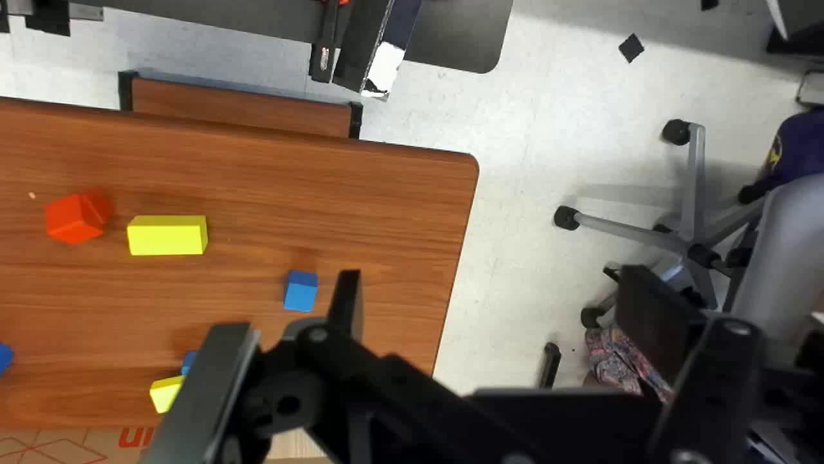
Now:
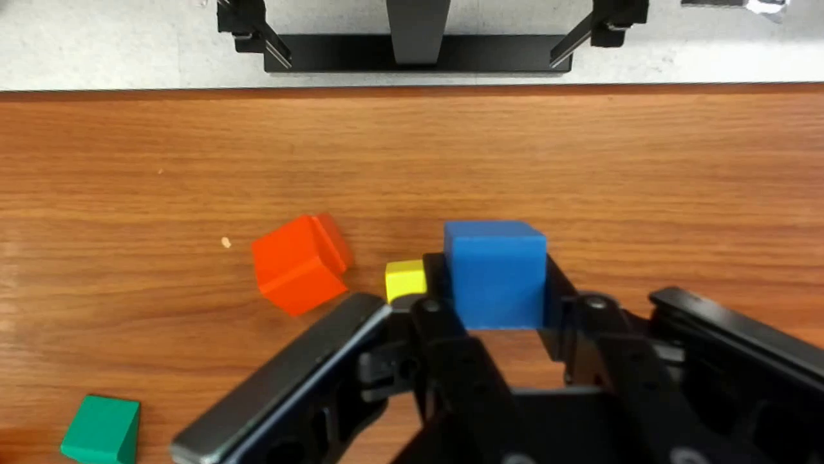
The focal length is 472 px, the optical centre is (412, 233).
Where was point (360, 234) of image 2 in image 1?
[120, 198]
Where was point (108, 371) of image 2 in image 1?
out of view
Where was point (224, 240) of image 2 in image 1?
[30, 193]
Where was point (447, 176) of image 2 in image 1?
[172, 172]
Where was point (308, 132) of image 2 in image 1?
[83, 138]
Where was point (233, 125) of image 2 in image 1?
[31, 129]
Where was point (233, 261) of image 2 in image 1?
[36, 206]
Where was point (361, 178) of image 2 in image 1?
[119, 168]
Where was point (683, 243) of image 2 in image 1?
[305, 219]
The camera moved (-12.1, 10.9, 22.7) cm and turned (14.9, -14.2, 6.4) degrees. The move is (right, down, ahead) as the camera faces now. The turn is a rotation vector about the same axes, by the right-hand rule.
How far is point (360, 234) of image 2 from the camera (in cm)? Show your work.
Same point in image 1: (120, 198)
Lens distortion: small
Without the rotation = (120, 198) rotated by (-14.9, 14.2, -6.4) degrees = (263, 343)
Disparity in y = 343 - 234 = 109 px
Pixels from centre = 343 - 233 = 110 px
Depth = (focal length * move down - pixels from centre * move ahead) / disparity = (472 * 10.9 - 110 * 22.7) / 109 = (5144.8 - 2497) / 109 = 2647.8 / 109 = 24.3 cm
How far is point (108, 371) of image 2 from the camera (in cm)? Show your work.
Same point in image 1: out of view, so can't triangulate
Depth ≈ 25.1 cm
